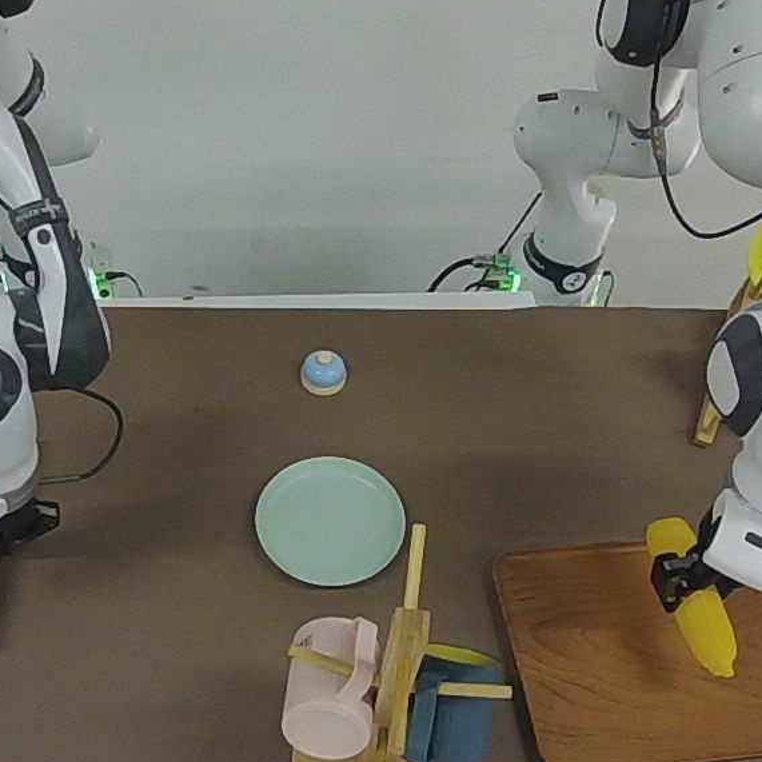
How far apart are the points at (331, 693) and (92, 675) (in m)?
0.34
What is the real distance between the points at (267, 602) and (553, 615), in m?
0.33
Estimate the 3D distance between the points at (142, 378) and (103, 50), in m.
0.77
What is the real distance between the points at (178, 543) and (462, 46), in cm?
114.3
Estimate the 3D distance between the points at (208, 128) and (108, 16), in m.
0.28
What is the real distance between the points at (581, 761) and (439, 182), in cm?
133.5
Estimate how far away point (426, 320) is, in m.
1.24
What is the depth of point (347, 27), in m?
1.52
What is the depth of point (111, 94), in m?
1.61
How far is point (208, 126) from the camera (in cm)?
167.1
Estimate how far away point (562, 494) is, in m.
1.05
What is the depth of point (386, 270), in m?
2.01
